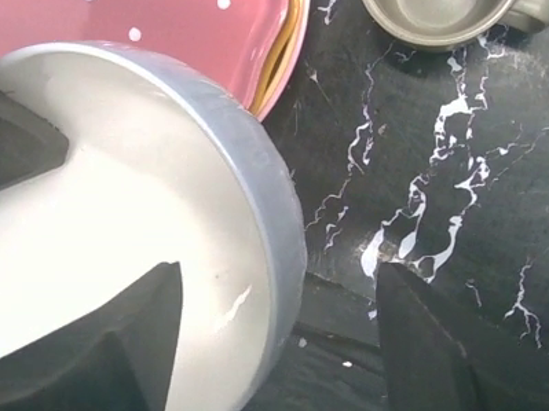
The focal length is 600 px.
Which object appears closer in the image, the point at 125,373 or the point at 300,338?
the point at 125,373

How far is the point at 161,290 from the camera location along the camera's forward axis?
128mm

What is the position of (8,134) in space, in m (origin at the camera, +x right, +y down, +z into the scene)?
(-0.078, -0.021, 0.176)

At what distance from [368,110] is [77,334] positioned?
231 millimetres

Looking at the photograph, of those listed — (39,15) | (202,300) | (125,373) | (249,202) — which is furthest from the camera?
(39,15)

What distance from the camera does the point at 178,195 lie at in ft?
0.66

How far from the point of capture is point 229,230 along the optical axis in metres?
0.20

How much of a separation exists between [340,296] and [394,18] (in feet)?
0.48

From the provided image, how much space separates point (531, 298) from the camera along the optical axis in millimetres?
291

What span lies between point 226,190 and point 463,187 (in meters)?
0.15

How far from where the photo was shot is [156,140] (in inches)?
7.45

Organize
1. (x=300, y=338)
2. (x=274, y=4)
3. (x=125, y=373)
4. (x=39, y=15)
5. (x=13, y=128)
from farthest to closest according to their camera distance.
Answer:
(x=300, y=338) > (x=39, y=15) > (x=274, y=4) > (x=13, y=128) > (x=125, y=373)

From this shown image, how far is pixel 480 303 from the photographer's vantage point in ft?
0.98

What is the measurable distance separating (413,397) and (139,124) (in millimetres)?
118

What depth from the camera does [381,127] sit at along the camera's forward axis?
0.992ft

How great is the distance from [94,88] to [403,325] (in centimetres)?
11.3

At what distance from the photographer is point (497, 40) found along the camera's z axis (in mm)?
282

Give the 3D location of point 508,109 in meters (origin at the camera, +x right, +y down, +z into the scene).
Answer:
(0.113, -0.046, 0.284)

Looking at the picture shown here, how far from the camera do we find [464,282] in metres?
0.30

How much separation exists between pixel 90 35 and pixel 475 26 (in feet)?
0.58

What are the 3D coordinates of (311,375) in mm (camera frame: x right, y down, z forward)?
(21, 94, 331)

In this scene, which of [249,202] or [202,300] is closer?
[249,202]

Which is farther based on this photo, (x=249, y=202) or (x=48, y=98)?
(x=48, y=98)
